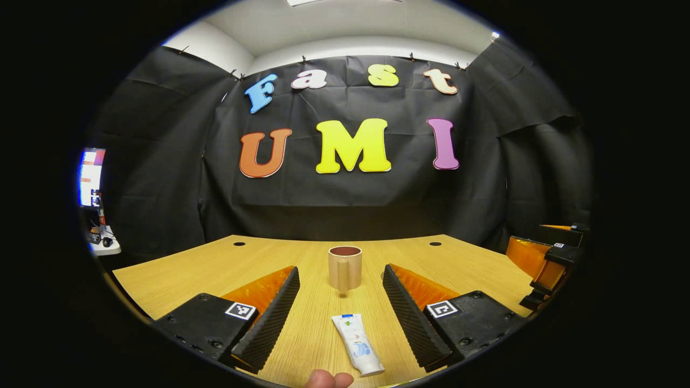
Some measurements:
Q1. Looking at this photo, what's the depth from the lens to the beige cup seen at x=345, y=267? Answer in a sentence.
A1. In this image, the depth of the beige cup seen at x=345, y=267 is roughly 29.0 cm.

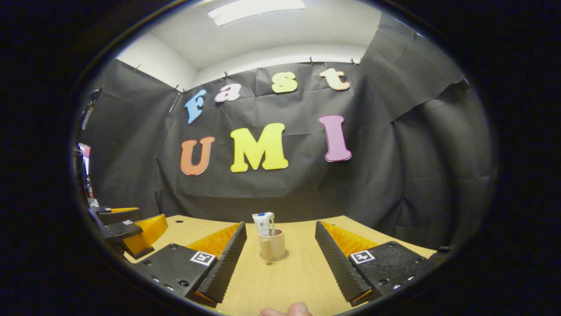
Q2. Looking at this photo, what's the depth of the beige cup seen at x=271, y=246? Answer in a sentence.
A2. In this image, the depth of the beige cup seen at x=271, y=246 is roughly 32.3 cm.

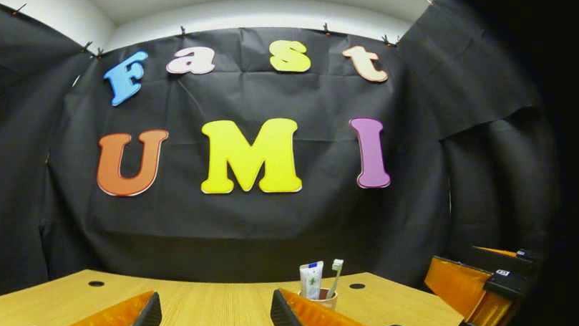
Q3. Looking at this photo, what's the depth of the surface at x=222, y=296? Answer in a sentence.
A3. In this image, the depth of the surface at x=222, y=296 is roughly 33.3 cm.

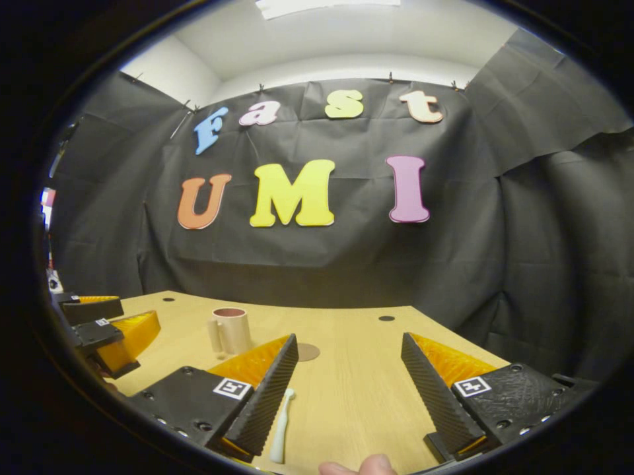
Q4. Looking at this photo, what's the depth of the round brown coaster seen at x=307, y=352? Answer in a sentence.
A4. In this image, the depth of the round brown coaster seen at x=307, y=352 is roughly 39.8 cm.

